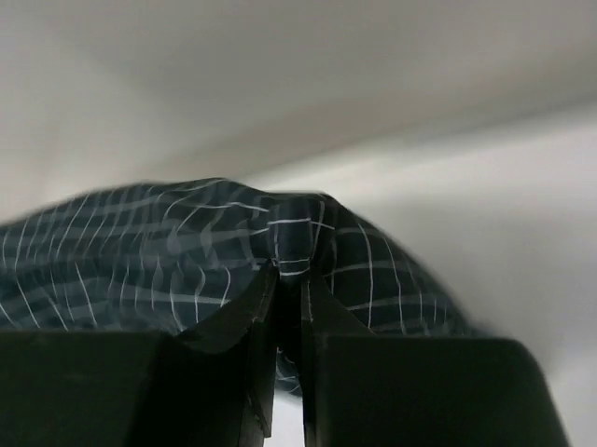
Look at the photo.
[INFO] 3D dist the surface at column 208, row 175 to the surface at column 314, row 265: 483 millimetres
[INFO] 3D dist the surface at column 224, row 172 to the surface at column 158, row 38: 283 millimetres
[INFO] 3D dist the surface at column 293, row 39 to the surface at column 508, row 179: 281 millimetres
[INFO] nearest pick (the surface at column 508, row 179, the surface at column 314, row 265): the surface at column 314, row 265
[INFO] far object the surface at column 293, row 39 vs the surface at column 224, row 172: the surface at column 224, row 172
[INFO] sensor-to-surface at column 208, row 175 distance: 580 millimetres
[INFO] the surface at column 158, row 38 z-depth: 299 millimetres
